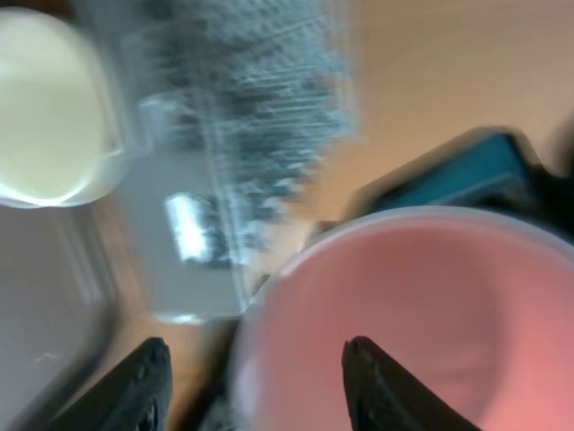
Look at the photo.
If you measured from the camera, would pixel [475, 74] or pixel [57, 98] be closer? Pixel [57, 98]
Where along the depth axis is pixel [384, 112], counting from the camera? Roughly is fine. ~88 centimetres
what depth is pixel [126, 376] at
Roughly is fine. ~7 centimetres
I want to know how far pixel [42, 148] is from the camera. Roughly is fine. ~16 centimetres
